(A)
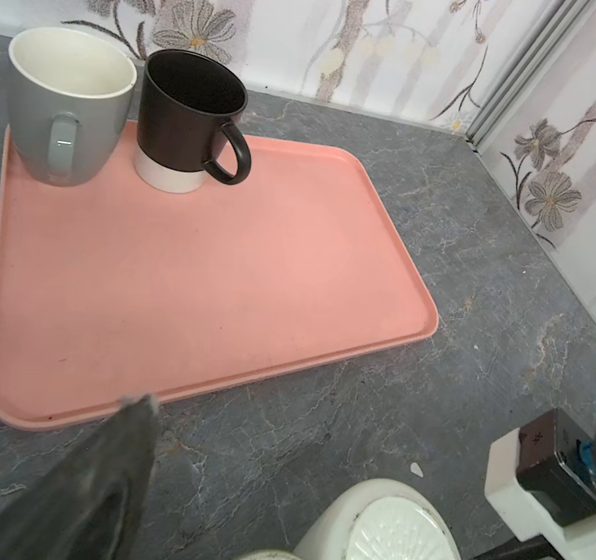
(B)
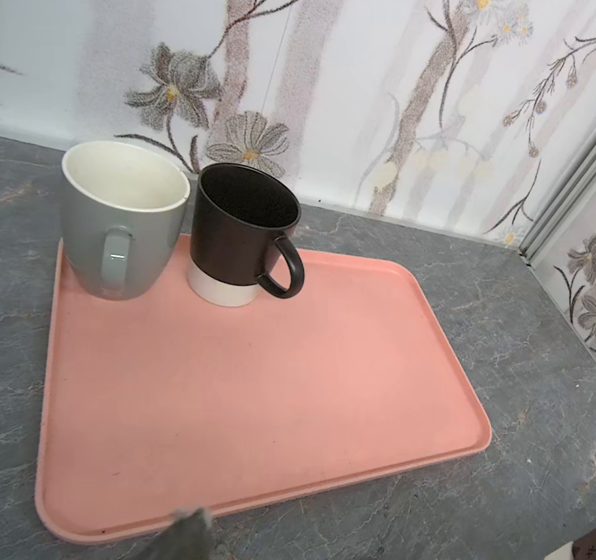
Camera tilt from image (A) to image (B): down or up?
up
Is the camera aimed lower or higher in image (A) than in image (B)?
lower
